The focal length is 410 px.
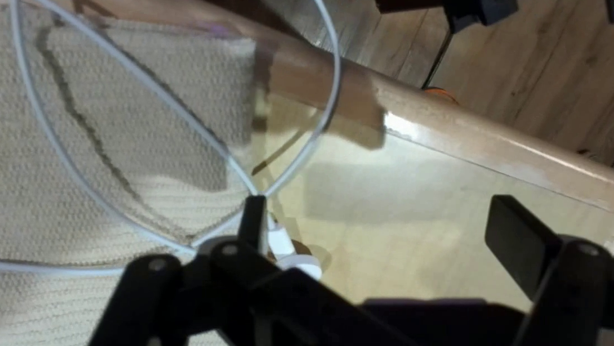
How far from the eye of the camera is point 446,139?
0.217 metres

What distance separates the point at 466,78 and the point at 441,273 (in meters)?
0.973

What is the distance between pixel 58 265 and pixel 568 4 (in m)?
1.286

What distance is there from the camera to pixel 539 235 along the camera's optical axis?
127 millimetres

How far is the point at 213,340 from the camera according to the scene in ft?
0.782

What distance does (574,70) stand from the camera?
3.764 feet

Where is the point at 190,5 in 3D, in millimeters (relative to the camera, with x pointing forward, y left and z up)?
(174, 50, 71)

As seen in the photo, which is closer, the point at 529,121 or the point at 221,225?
the point at 221,225

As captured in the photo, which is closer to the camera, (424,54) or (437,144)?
(437,144)

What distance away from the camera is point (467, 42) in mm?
1068

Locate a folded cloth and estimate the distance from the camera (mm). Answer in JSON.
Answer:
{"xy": [55, 219], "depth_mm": 182}

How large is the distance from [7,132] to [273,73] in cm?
11.3

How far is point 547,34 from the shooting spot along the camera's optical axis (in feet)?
3.594

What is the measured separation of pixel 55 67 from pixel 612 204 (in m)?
0.306

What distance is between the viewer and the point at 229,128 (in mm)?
193

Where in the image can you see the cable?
(184,111)

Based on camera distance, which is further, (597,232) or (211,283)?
(597,232)

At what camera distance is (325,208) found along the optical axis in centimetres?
22.1

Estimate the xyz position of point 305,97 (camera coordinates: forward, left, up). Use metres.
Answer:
(0.195, 0.001, 0.036)
